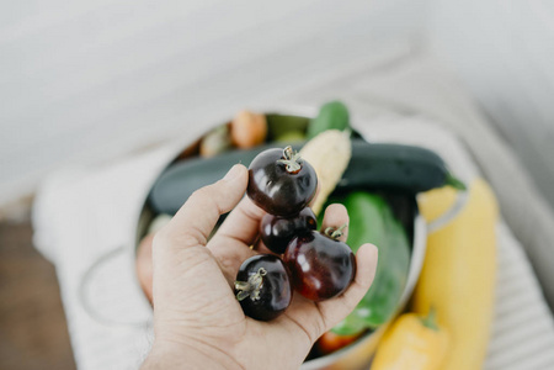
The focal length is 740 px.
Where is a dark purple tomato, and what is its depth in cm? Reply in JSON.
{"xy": [319, 265], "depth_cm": 44.1}
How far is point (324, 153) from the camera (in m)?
0.556
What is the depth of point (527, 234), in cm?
81.3
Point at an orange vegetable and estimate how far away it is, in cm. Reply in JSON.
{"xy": [248, 130], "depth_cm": 64.8}
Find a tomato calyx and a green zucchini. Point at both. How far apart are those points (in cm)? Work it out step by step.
Tomato calyx: pixel (251, 286), depth: about 43.4 cm
Green zucchini: pixel (356, 176), depth: about 59.0 cm
Difference in the image plane: about 10.2 cm
Depth difference = 59.0 - 43.4 = 15.6 cm
Straight-line distance = sqrt(difference in the image plane^2 + depth difference^2) = sqrt(10.2^2 + 15.6^2) = 18.6 cm
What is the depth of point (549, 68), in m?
0.707
